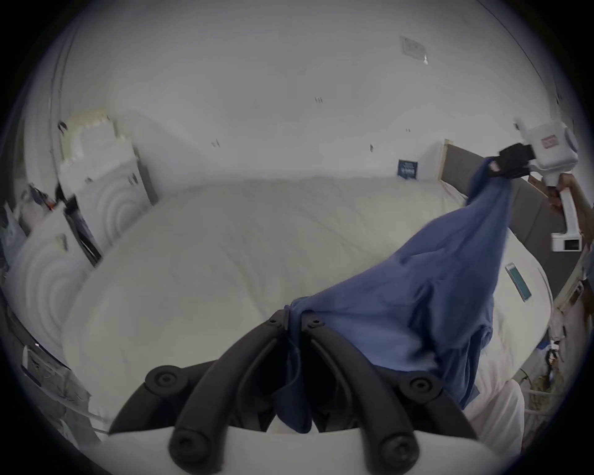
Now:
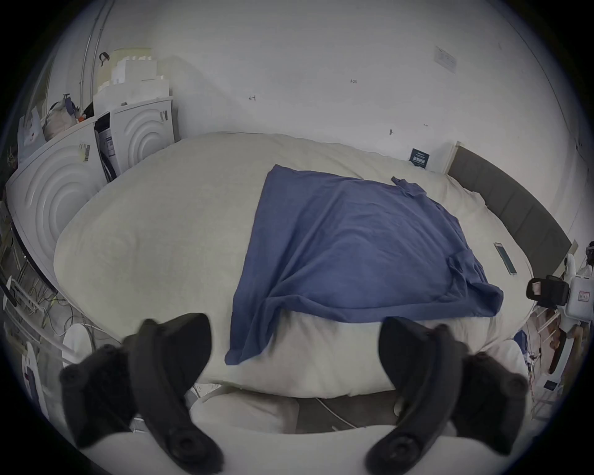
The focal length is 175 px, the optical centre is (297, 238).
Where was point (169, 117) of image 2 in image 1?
[138, 179]
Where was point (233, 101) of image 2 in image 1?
[197, 150]
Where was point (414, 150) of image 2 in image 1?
[400, 162]
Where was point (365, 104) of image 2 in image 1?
[337, 124]
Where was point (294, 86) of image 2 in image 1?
[256, 121]
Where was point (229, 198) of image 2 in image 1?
[189, 312]
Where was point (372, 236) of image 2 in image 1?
hidden
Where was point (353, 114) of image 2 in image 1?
[326, 138]
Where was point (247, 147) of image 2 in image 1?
[213, 211]
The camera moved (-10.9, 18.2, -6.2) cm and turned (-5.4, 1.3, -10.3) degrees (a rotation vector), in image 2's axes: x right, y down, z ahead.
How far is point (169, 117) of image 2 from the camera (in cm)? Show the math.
Same point in image 1: (138, 179)
Lens distortion: too large to triangulate
Depth ≈ 82.0 cm
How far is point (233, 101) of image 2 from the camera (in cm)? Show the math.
Same point in image 1: (197, 150)
Lens distortion: too large to triangulate
Depth ≈ 91.3 cm
